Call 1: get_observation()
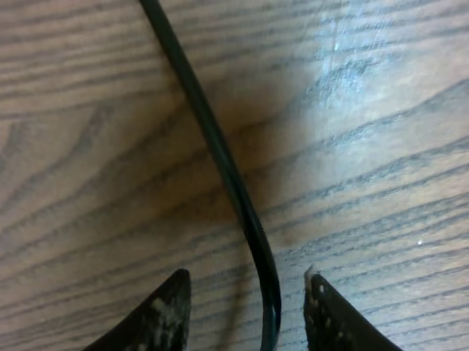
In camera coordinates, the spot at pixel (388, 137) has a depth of 10.3 centimetres.
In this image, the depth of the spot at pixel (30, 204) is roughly 12.3 centimetres.
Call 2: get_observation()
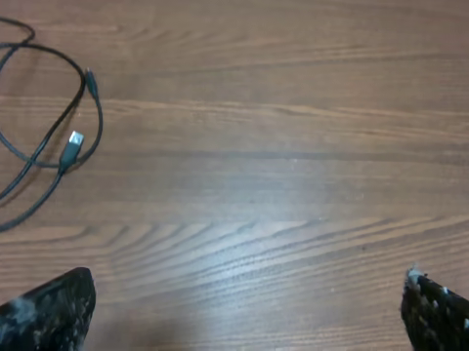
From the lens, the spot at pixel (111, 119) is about 39.6 centimetres away.
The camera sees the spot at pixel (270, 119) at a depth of 42.4 centimetres.
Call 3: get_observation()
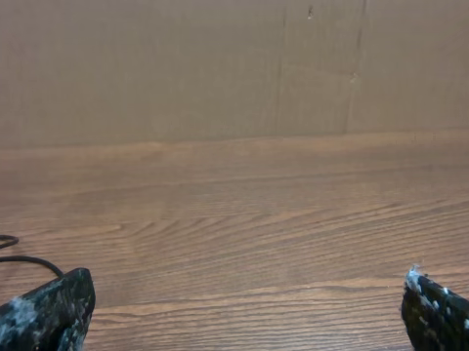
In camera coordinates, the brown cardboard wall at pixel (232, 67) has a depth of 56.9 centimetres.
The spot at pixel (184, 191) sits 45.8 centimetres from the camera.
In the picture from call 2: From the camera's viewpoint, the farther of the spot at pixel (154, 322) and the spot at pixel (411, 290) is the spot at pixel (154, 322).
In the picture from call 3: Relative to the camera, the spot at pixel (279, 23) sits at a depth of 54.1 centimetres.
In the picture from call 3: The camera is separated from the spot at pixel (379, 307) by 28.1 centimetres.
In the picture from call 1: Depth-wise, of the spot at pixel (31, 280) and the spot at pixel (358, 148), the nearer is the spot at pixel (358, 148).
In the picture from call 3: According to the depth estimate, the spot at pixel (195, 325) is 27.2 centimetres from the camera.
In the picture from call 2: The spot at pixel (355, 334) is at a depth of 34.0 centimetres.
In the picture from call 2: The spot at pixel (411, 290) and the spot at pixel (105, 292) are 31.3 centimetres apart.
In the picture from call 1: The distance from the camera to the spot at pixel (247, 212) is 11.1 centimetres.
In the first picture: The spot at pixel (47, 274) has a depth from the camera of 12.9 centimetres.
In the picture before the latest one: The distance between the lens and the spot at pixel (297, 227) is 37.6 centimetres.
